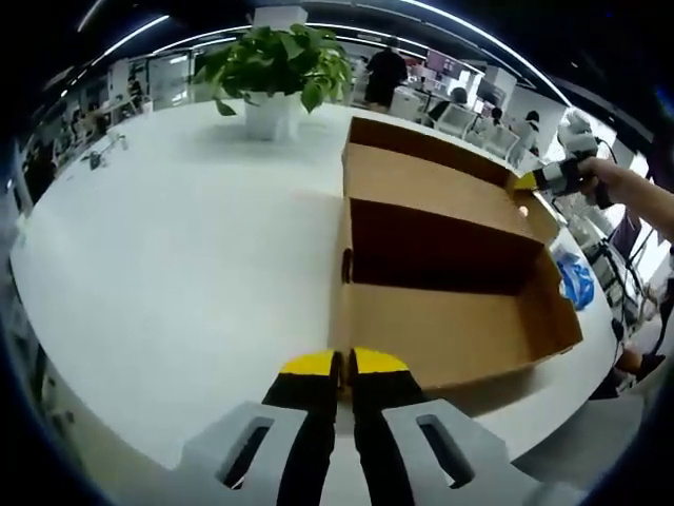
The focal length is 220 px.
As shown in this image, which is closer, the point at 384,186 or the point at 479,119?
the point at 384,186

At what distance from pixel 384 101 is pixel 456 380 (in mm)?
2912

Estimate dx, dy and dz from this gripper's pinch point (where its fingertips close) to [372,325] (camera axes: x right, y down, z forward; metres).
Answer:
(0.028, 0.019, 0.075)

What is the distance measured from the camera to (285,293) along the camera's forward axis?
22.0cm

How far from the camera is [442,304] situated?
0.226 metres

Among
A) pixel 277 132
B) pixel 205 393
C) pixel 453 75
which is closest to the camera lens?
pixel 205 393

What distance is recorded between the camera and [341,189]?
1.212 ft

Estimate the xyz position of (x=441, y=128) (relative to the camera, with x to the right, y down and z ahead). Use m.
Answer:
(1.170, -1.487, 2.225)

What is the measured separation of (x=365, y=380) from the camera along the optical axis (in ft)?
0.258

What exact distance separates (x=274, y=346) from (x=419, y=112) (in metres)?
3.275

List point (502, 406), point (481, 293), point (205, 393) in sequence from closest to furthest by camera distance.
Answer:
point (205, 393) < point (502, 406) < point (481, 293)

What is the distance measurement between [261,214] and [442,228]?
23.1cm

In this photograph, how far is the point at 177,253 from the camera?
22.1 cm

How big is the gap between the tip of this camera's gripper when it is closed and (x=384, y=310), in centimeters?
9.6

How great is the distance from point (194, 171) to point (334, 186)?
11.15 inches

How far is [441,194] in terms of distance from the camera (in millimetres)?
234

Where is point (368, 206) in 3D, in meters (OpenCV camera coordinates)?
(0.020, -0.039, 0.190)

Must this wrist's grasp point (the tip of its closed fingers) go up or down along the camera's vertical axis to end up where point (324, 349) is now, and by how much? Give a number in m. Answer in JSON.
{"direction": "down", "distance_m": 0.040}

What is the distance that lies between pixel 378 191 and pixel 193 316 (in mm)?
225

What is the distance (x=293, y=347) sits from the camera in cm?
18.4

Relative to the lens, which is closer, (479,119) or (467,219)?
(467,219)

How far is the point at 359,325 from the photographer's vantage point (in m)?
0.197

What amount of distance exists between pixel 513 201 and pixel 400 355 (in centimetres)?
31.1

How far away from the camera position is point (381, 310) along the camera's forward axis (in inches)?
8.27

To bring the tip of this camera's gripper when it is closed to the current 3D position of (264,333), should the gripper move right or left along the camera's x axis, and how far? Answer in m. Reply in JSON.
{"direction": "left", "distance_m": 0.072}

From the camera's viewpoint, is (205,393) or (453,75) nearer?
(205,393)

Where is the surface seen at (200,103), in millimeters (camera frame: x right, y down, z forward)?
(-747, -757, 777)
